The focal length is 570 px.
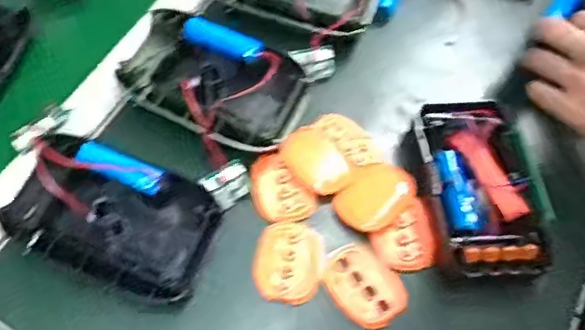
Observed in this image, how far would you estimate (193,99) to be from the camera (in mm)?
450

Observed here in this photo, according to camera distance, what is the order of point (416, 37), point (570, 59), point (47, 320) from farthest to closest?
point (416, 37) > point (570, 59) > point (47, 320)

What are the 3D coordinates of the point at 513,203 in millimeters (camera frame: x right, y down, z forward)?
(164, 29, 447)

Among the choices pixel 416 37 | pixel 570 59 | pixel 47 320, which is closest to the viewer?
pixel 47 320

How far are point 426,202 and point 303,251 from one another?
11.1cm

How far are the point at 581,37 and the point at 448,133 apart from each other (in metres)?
0.116

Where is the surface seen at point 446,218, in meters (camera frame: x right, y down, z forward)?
(0.121, 0.043, 0.468)

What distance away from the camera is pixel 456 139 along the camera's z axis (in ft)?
1.554

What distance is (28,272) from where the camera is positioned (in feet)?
1.326

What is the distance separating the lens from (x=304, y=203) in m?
0.460

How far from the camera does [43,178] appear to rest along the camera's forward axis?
0.408 meters

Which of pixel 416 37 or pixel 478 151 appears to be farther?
pixel 416 37

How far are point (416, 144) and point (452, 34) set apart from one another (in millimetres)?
148

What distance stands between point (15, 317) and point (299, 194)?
237 mm

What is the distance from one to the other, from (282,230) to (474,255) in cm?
13.9

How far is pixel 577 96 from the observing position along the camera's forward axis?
1.474 feet

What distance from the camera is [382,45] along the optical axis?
579mm

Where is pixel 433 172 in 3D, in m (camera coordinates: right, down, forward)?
(0.109, 0.006, 0.462)

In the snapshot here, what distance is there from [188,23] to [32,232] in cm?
22.1

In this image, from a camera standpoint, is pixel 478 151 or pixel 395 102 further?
pixel 395 102

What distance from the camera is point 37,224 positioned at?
0.407 meters

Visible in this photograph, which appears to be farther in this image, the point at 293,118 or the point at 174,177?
the point at 293,118

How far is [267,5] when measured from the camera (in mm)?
519
